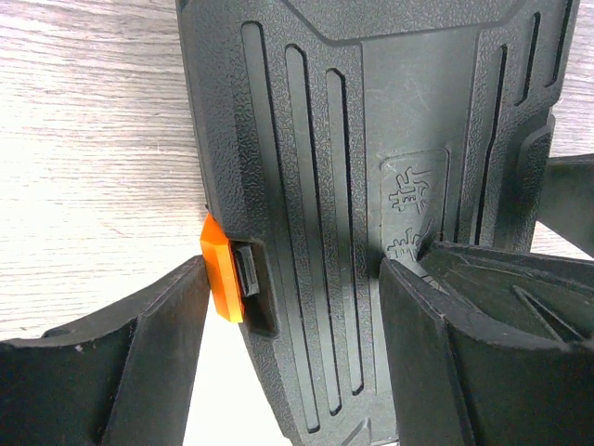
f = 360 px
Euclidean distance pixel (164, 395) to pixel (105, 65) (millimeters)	130
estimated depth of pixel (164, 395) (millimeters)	97
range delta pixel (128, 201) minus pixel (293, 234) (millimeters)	42
